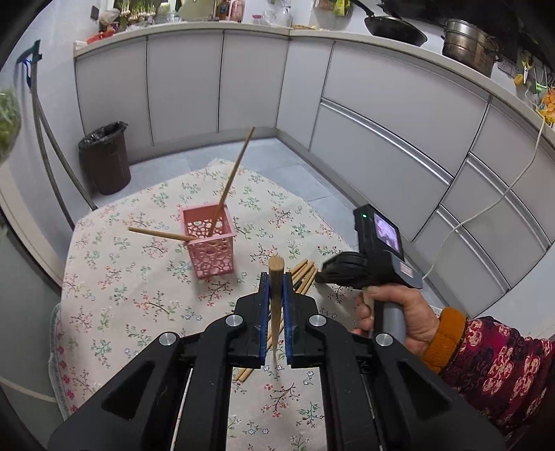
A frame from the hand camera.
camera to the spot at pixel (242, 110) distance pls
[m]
1.160 meters
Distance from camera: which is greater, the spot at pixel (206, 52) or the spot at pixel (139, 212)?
The spot at pixel (206, 52)
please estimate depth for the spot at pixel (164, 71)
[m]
0.751 meters
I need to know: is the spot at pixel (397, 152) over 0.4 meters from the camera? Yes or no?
Yes
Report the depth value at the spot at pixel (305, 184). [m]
1.060 meters
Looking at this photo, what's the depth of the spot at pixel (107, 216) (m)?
0.391 meters
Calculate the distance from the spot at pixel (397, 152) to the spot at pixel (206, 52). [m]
1.036 meters
